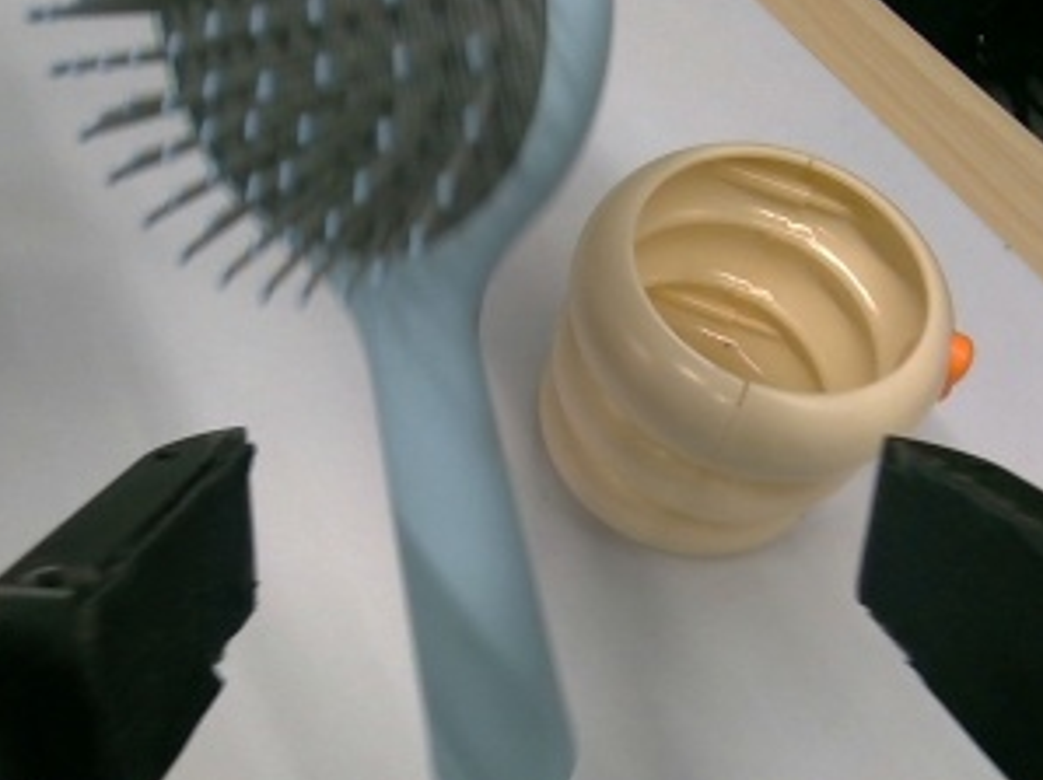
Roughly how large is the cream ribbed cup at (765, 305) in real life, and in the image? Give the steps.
Physical size ≈ 12.3 cm
Edges: (561, 471), (890, 204)
Size in pixels = √((890 − 561)² + (471 − 204)²) = 424 px
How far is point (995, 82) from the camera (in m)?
1.348
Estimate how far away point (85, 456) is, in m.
0.267
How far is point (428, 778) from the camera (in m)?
0.226
